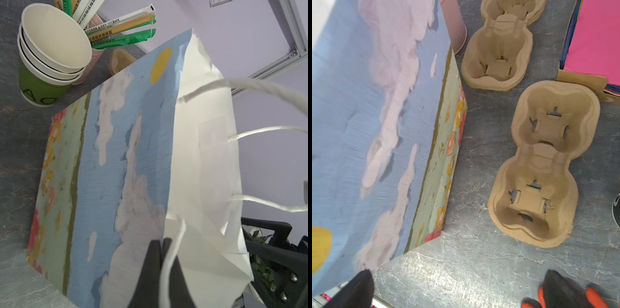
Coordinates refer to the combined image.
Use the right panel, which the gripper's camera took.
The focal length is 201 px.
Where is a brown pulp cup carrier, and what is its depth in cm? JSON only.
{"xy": [539, 168], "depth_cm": 27.4}
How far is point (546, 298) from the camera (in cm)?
9.3
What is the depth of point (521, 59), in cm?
30.2
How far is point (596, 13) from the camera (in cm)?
28.1
